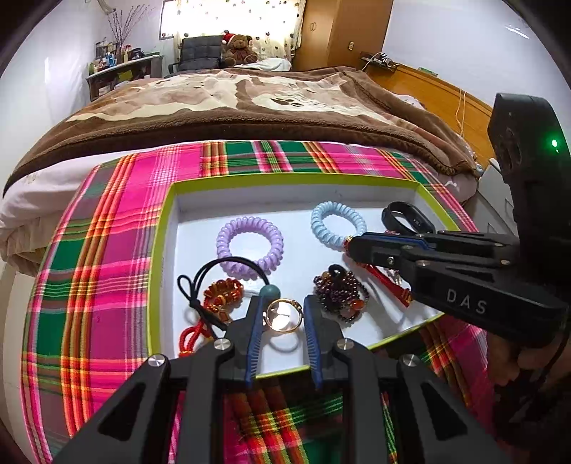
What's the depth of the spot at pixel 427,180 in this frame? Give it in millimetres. 306 millimetres
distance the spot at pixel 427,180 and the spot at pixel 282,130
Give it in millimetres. 292 millimetres
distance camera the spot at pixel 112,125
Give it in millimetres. 391 millimetres
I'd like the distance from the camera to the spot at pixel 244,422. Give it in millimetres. 91 millimetres
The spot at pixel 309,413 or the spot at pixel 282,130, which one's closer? The spot at pixel 309,413
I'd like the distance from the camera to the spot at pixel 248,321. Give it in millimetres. 96 millimetres
